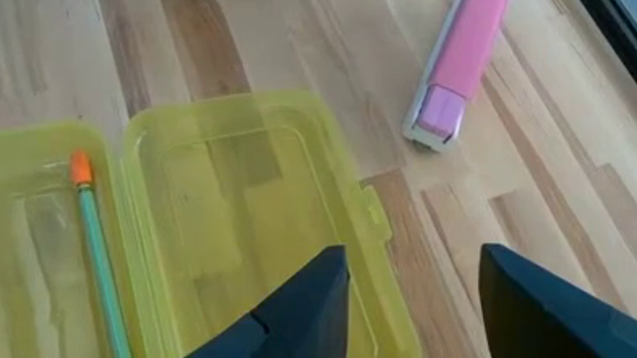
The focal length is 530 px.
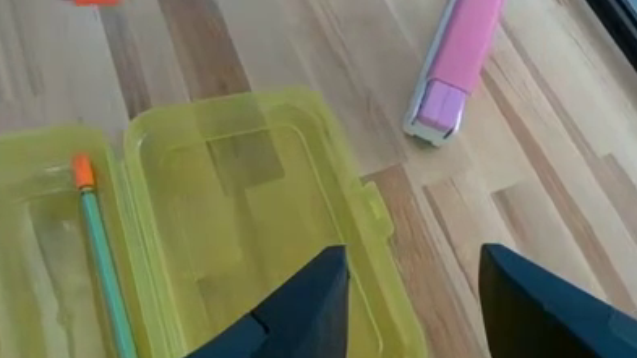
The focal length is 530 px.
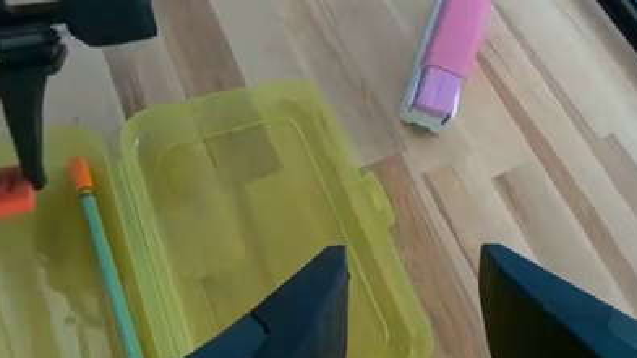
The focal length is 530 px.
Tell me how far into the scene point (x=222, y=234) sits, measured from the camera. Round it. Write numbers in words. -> Thirty-five centimetres
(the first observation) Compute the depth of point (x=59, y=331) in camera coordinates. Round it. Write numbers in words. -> Thirty-two centimetres
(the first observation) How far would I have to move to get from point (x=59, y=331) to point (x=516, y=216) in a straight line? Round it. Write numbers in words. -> Thirty-one centimetres
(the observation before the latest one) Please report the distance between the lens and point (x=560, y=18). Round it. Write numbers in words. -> Forty-six centimetres
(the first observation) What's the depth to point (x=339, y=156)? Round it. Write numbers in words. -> Thirty-nine centimetres
